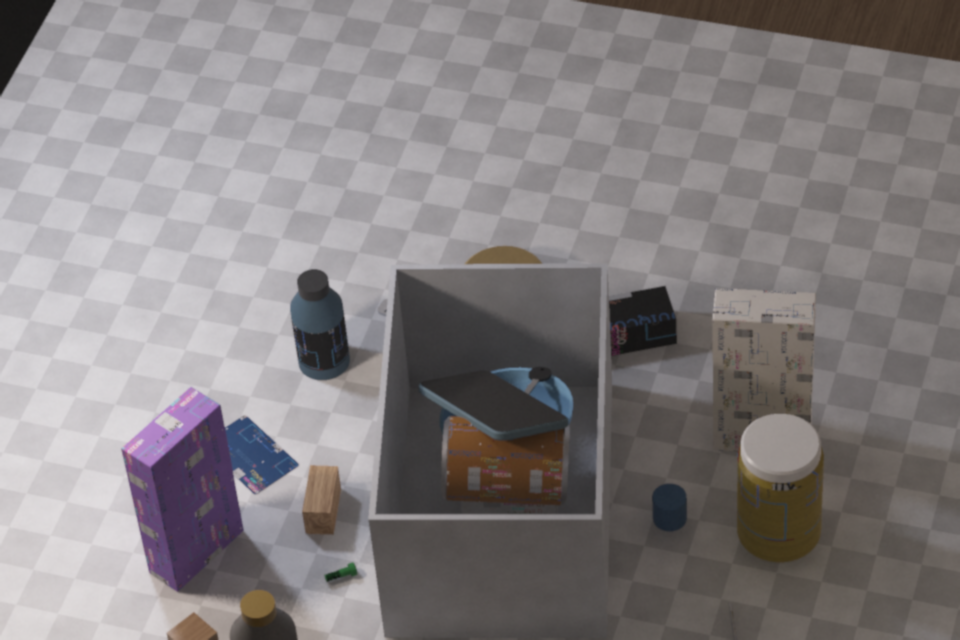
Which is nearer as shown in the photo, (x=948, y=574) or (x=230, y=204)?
(x=948, y=574)

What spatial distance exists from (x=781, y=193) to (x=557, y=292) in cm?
36.4

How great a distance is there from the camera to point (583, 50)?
325.6cm

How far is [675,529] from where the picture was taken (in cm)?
281.1

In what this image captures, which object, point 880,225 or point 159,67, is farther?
point 159,67

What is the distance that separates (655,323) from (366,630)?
1.402ft

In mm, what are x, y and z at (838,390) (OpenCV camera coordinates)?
(342, 67, 2916)

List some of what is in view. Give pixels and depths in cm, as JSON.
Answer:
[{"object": "bottle", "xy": [319, 327], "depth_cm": 290.6}, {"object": "block", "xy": [321, 500], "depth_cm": 282.0}]

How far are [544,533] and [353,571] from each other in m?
0.240

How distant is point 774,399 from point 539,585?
299 mm

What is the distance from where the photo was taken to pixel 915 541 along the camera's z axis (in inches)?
109.80

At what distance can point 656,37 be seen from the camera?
10.706 feet

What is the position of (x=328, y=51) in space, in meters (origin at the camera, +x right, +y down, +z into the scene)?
(-0.162, -0.288, 3.278)

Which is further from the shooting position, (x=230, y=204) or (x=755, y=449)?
(x=230, y=204)

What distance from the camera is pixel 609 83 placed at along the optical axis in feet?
10.562

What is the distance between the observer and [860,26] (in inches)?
178.65

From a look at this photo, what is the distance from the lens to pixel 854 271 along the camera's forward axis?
3.018 m

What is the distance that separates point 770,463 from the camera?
8.838 feet
